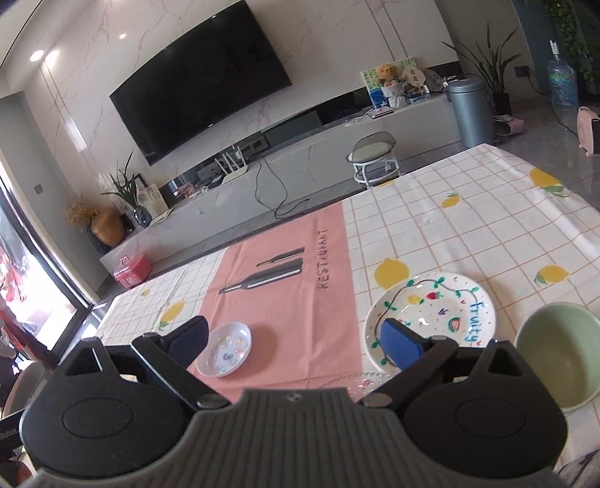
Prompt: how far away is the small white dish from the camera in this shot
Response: Around 38.7 centimetres.

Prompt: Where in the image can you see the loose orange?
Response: This photo doesn't show any loose orange.

